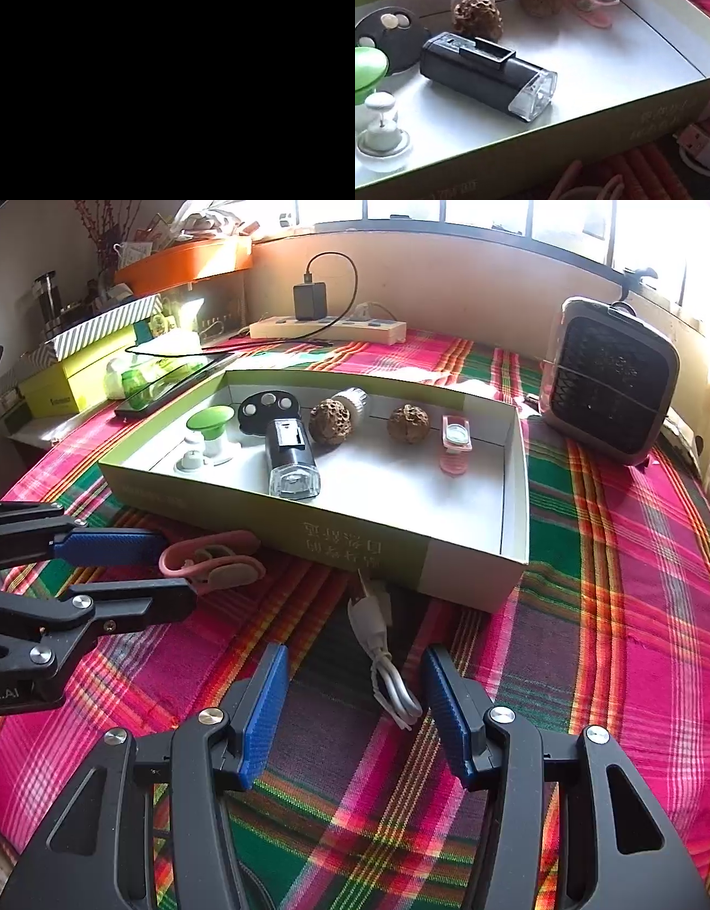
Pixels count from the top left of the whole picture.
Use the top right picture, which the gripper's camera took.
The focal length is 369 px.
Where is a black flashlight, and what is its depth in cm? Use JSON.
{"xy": [485, 73], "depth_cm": 16.3}
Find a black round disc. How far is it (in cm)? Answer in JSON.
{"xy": [390, 34], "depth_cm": 17.3}
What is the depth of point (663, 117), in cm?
16.5
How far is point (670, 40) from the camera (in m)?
0.235
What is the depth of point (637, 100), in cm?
14.2
